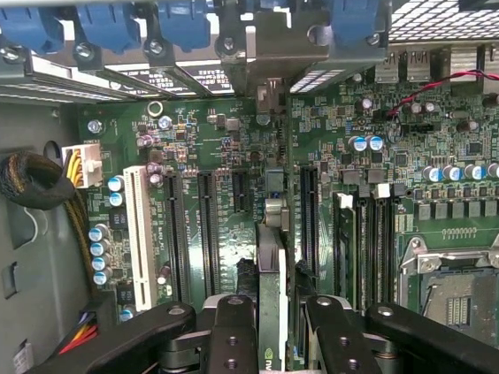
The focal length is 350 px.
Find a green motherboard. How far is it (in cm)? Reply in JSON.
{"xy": [232, 139], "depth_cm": 20.9}
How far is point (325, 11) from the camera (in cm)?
9.4
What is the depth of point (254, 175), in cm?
21.2
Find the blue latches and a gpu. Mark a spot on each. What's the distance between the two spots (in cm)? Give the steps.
Blue latches: at (108, 24), depth ≈ 8.4 cm
Gpu: at (271, 259), depth ≈ 13.4 cm
Offset in the image plane ≈ 8.2 cm
Depth offset = 13.4 - 8.4 = 5.0 cm
Total distance = √(offset in the image plane² + depth offset²) = √(8.2² + 5.0²) = 9.6 cm
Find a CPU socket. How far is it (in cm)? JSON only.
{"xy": [456, 289], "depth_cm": 22.1}
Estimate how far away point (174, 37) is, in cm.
8.8
